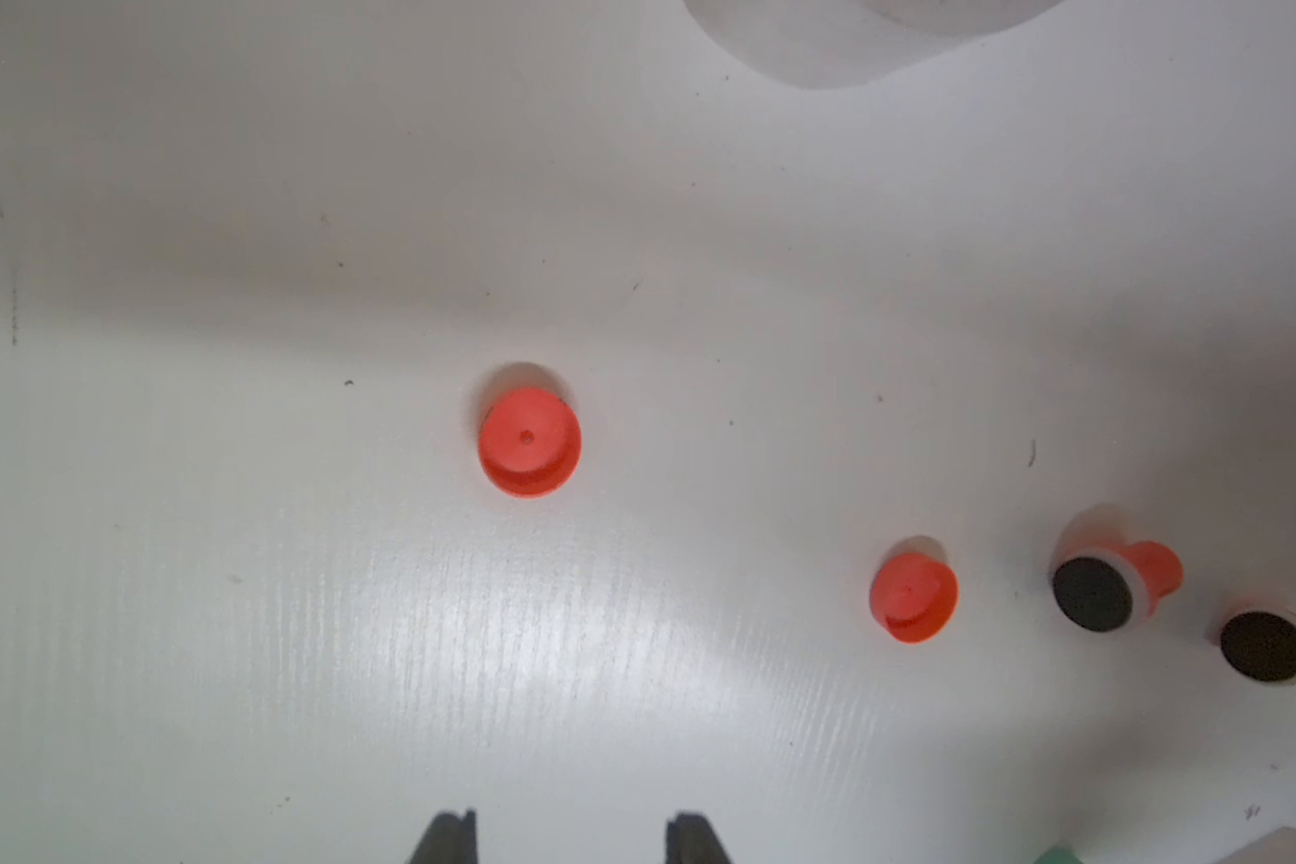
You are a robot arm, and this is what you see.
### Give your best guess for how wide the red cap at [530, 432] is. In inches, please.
1.0 in.

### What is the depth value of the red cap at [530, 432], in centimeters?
17.6 cm.

